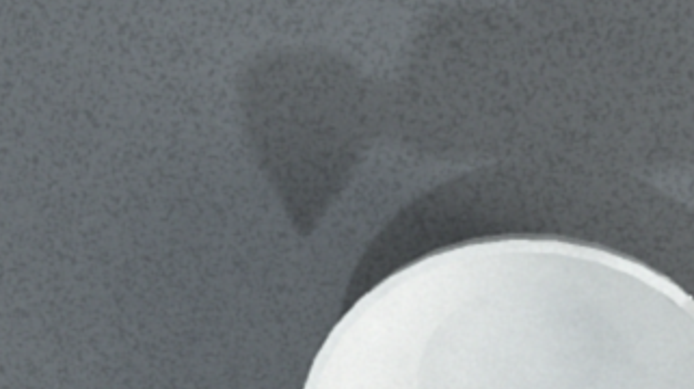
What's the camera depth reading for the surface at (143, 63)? 257 millimeters
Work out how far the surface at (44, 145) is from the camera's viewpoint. 270 millimeters
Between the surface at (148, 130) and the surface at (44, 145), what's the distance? 30 millimeters
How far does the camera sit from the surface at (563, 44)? 234 millimeters
